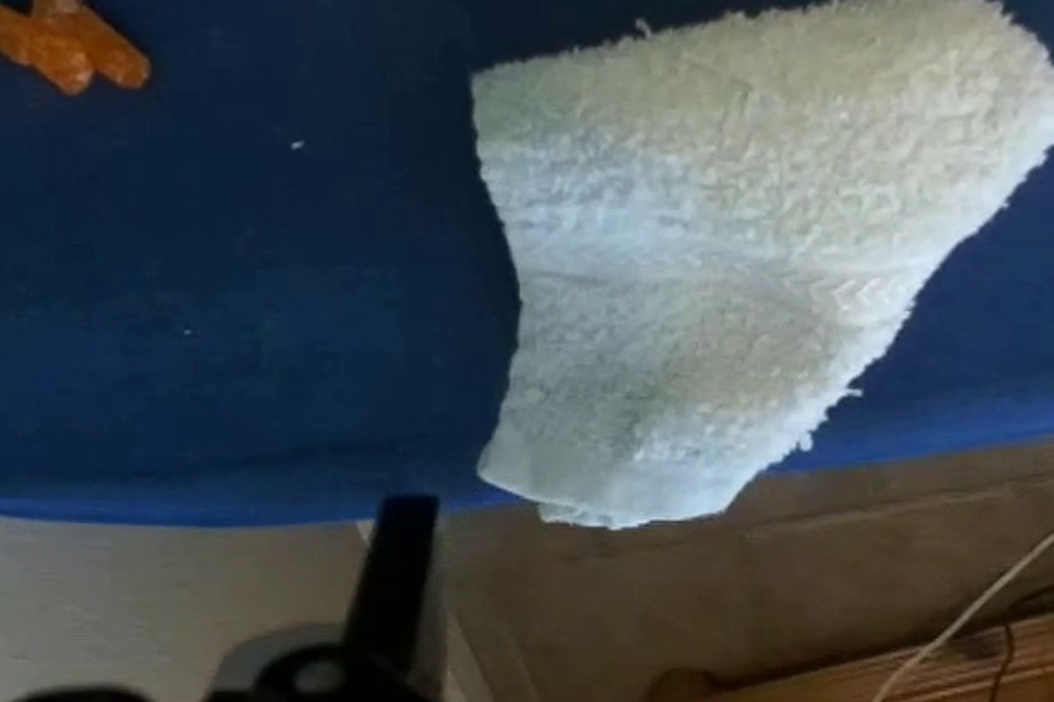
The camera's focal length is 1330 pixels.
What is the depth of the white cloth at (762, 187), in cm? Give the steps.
Real span ≈ 10.0 cm
Edges: (733, 12), (807, 446)
Span in pixels = √((807 − 733)² + (446 − 12)²) = 440 px
Depth = focal length × real span / span in pixels = 1330 × 10.0 / 440 = 30.2 cm
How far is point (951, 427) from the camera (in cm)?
34.4
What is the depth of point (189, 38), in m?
0.32
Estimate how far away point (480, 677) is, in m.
1.52
